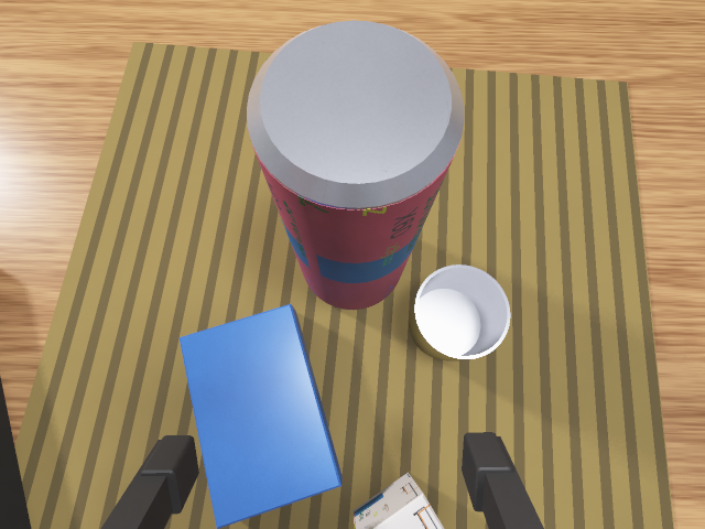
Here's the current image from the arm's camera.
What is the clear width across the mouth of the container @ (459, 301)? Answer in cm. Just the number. 4
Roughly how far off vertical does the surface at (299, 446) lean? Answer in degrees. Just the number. 90
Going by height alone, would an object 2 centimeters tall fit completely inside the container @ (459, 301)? Yep
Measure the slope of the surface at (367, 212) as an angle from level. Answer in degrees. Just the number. 88
